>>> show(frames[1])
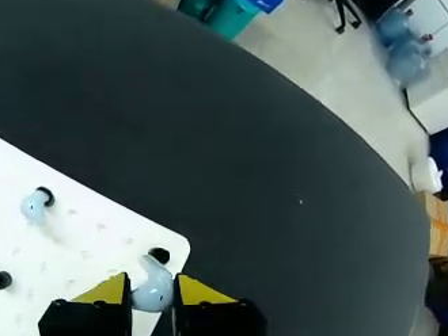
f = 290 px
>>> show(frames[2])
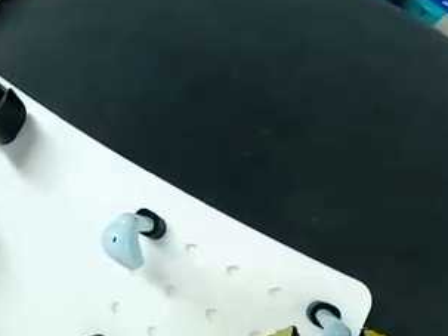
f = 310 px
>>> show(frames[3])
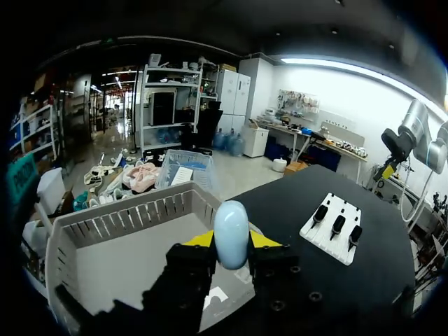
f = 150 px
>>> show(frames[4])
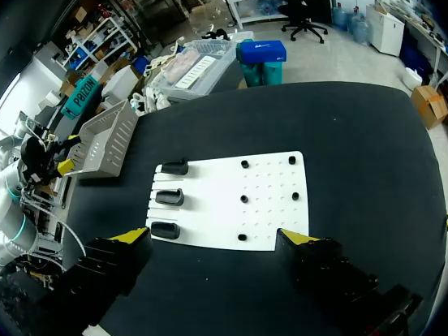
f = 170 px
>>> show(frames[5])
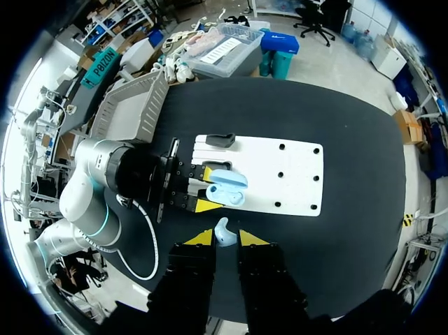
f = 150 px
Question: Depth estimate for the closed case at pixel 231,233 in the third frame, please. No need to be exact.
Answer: 89 mm

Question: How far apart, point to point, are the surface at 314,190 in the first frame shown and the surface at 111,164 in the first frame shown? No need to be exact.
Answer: 182 mm

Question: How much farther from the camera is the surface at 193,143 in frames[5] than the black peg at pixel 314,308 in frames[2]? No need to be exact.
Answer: 247 mm

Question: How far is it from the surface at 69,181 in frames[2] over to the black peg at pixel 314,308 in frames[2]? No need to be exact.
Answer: 130 mm

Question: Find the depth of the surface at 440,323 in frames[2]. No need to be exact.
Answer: 110 mm

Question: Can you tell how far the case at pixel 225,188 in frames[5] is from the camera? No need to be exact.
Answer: 185 mm

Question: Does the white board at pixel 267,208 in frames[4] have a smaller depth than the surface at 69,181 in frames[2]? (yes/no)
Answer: No

